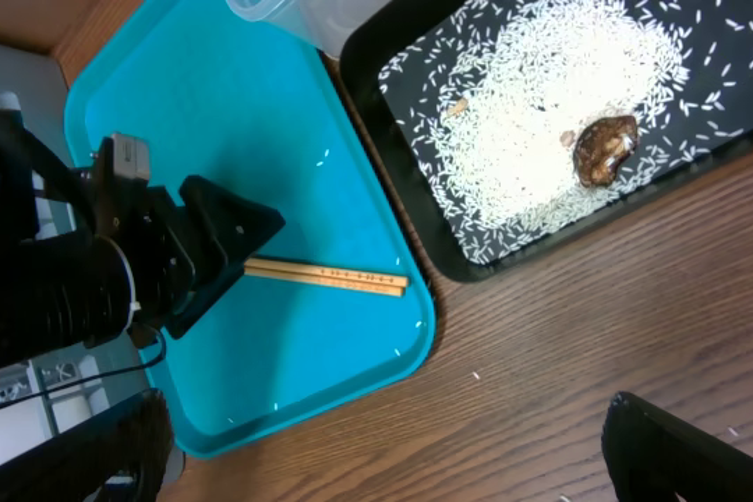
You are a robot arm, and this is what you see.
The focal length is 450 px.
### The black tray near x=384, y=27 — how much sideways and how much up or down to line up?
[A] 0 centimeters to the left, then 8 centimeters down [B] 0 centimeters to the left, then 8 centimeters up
[B]

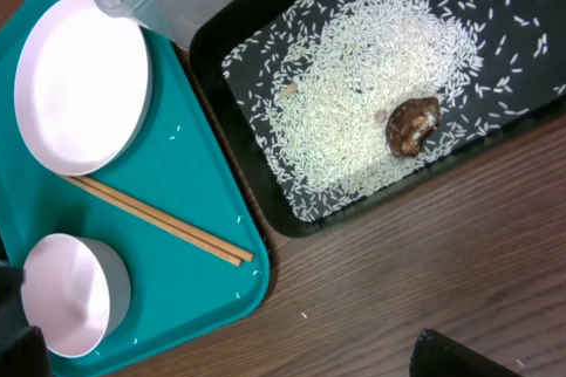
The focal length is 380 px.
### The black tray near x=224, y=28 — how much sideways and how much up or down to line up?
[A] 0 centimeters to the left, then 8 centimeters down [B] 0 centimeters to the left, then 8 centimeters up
[B]

